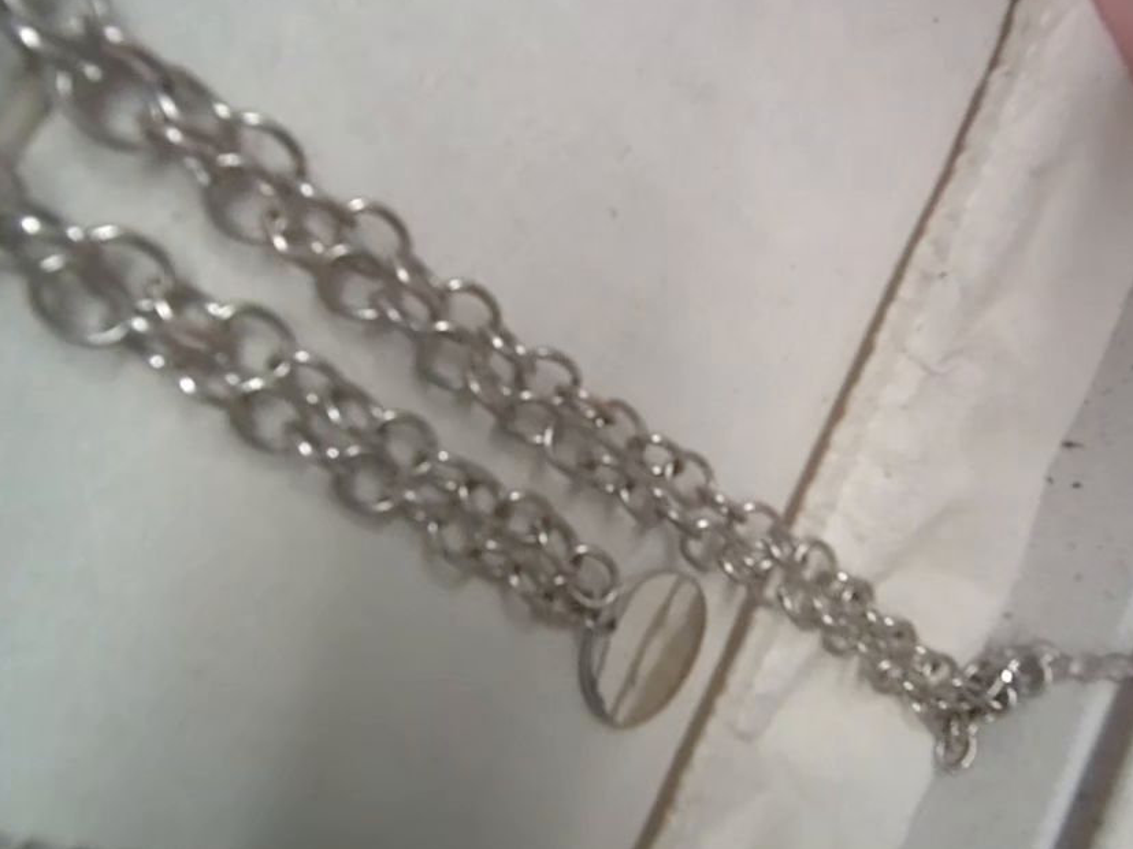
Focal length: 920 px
- the small round disc seen at (638, 651) span across: 0.7 inches
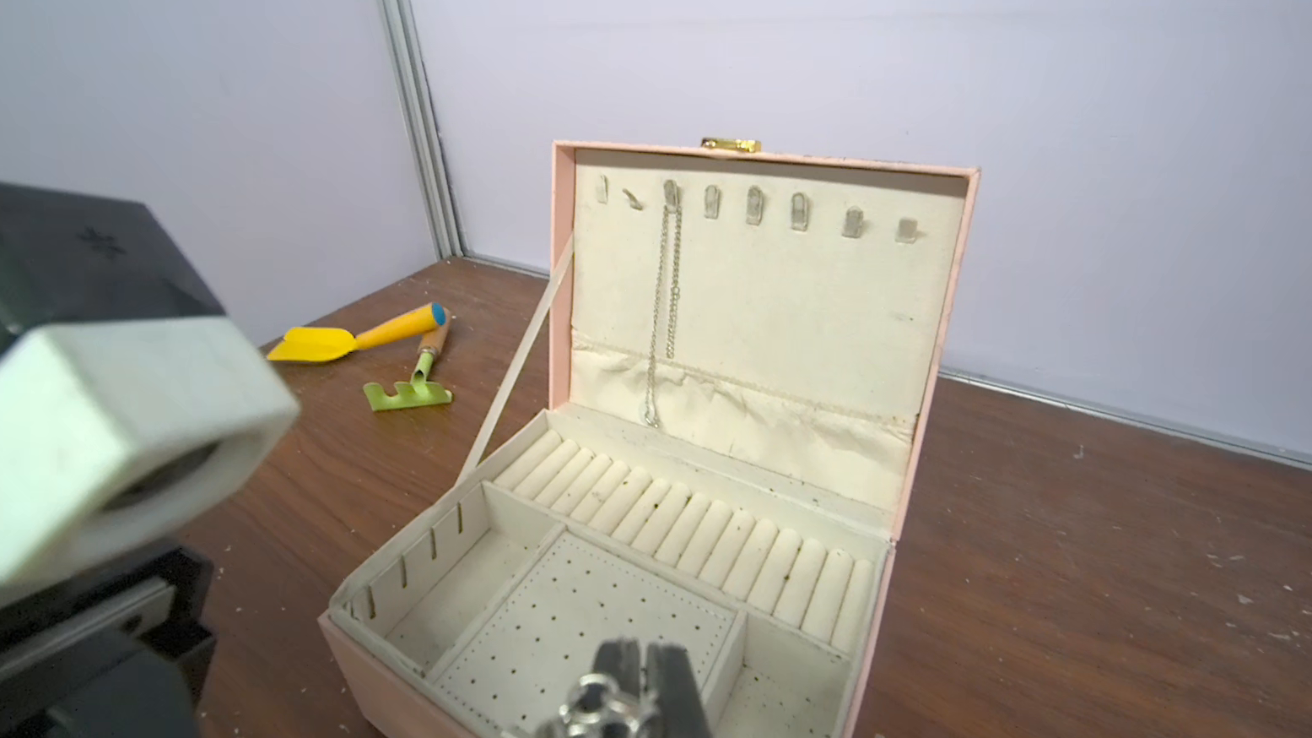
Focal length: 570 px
- the lid seen at (752, 314) span across: 9.2 inches
